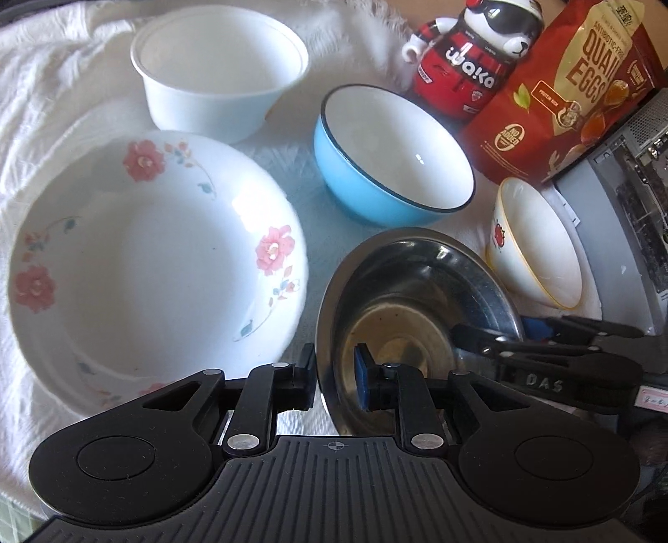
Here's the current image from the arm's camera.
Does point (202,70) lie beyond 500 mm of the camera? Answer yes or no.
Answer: No
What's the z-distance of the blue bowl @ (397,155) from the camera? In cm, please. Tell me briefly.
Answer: The blue bowl @ (397,155) sits 27.7 cm from the camera.
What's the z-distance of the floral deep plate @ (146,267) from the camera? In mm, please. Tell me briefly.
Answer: The floral deep plate @ (146,267) sits 177 mm from the camera.
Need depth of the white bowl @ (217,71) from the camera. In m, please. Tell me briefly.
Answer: The camera is separated from the white bowl @ (217,71) by 0.221 m.
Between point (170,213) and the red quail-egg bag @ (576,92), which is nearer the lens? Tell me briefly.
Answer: Comparing the red quail-egg bag @ (576,92) with point (170,213), the nearer to the camera is point (170,213).
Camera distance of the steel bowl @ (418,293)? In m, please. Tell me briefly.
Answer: The range from the camera to the steel bowl @ (418,293) is 0.205 m.
